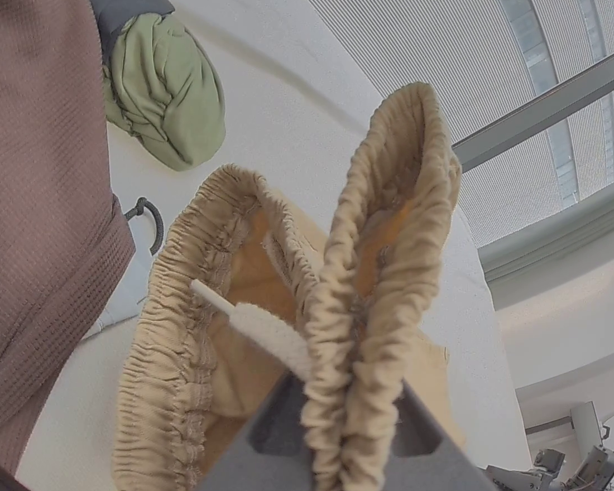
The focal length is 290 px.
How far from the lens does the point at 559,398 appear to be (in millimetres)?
1654

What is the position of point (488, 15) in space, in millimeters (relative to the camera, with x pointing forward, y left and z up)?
(819, -748, 937)

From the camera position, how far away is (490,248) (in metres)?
1.645

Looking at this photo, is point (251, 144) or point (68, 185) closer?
point (68, 185)

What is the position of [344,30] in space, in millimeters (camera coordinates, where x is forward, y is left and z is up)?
(961, -139, 862)

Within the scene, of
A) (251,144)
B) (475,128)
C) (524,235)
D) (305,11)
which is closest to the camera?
(251,144)

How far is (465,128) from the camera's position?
125.5 centimetres

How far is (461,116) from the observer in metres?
1.210

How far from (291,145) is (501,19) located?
1.284 metres

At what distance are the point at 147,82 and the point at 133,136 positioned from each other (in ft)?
0.131

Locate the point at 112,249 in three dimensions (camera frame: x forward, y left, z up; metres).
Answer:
(0.139, 0.102, -0.005)

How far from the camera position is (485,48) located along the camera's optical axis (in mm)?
943

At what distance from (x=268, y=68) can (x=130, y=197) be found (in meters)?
0.290

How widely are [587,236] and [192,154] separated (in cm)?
226.9

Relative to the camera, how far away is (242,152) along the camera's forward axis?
0.872ft

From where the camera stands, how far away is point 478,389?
1.798 ft

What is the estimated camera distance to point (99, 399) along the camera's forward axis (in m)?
0.123

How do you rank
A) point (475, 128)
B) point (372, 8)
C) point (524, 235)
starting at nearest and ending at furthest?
point (372, 8) < point (475, 128) < point (524, 235)

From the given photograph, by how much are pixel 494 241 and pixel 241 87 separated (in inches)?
76.25

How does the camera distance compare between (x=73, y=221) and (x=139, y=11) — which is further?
(x=139, y=11)

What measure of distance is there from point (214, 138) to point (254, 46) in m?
0.224

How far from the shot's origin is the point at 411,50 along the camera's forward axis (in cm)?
100.1

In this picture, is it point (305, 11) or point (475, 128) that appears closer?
point (305, 11)
